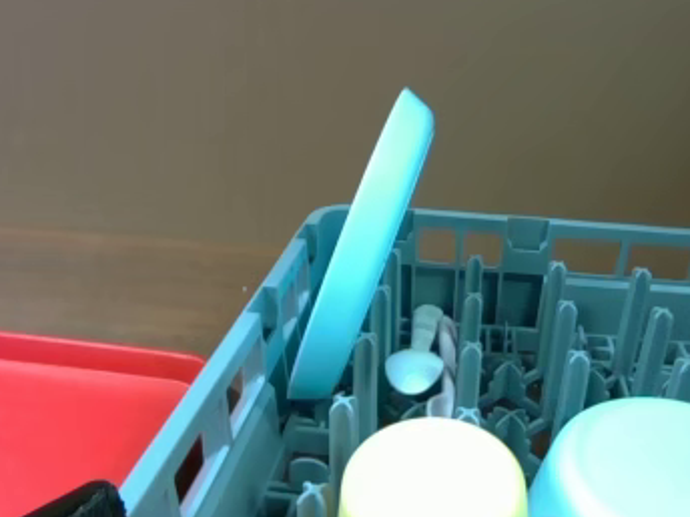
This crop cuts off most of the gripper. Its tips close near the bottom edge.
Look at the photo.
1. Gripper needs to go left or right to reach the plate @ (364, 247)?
left
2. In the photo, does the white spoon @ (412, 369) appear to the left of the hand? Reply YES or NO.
YES
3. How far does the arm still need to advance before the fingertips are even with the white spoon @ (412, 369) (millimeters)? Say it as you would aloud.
two hundred thirty-seven millimetres
